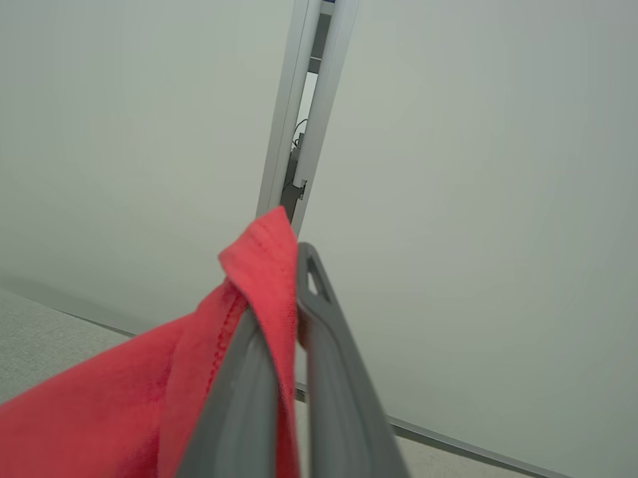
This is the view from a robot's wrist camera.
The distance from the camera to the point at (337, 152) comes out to 19.9 inches.
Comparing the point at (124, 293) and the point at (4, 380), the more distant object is the point at (124, 293).
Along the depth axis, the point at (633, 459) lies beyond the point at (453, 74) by 7.8 inches.
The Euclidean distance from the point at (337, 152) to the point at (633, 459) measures 33.2 inches.
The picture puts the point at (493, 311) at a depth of 22.5 inches.
